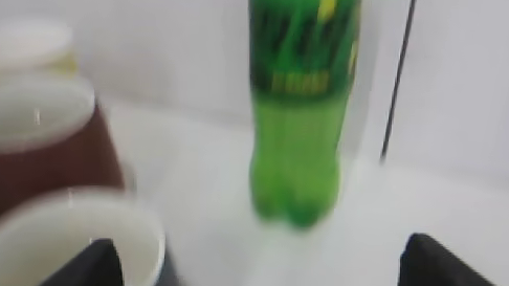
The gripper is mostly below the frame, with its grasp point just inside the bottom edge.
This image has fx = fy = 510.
Robot, how far forward along the approach axis is the cup at pixel <14, 165> from your fingertips (centimetres)? Number only.
14.2
The gripper must shift which way to line up with the cup at pixel <14, 165>, left or right?
left
